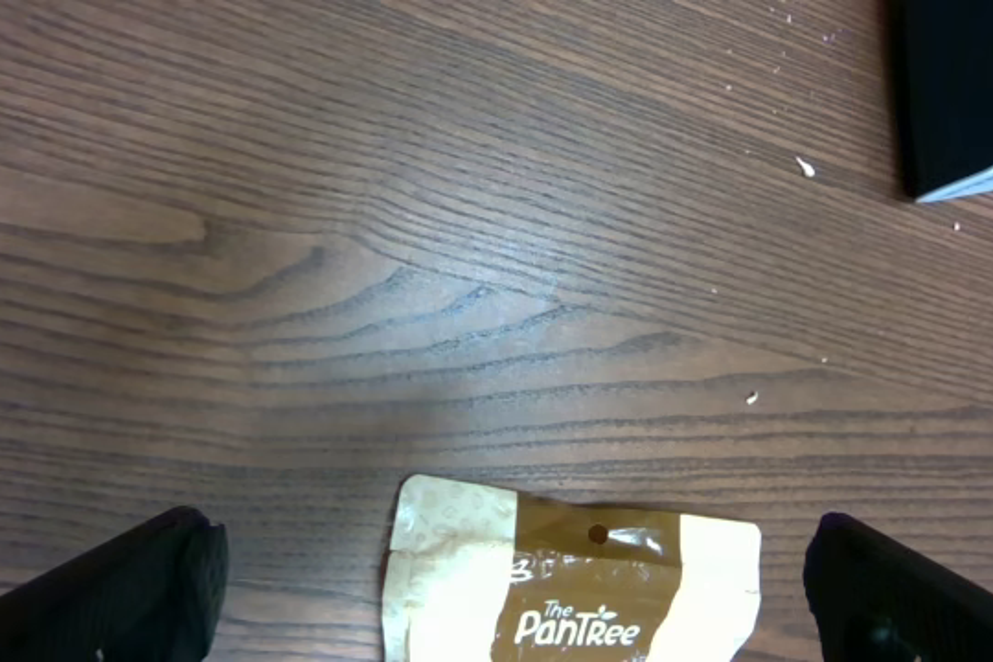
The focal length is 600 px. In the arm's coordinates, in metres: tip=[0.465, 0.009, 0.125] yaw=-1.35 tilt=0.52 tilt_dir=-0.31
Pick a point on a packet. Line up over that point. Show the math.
Packet: pixel (532, 580)
Where the gripper would land: (397, 419)
Error right in the image ~ 0.047 m
Error up in the image ~ -0.057 m
Image right, in the arm's axes = (cos(yaw), sin(yaw)) = (cos(-1.35), sin(-1.35)) = (0.219, -0.976)
Image up, in the arm's axes = (-sin(yaw), cos(yaw)) = (0.976, 0.219)
Move = error right * image right + error up * image up = 0.047 * (0.219, -0.976) + (-0.057) * (0.976, 0.219) = (-0.045, -0.058) m
Goal = tip + move = (0.465, 0.009) + (-0.045, -0.058) = (0.420, -0.049) m
Distance to move = sqrt((-0.045)**2 + (-0.058)**2) = 0.073 m
Lined up already (within 0.02 m)? 0.073 >= 0.02, so no
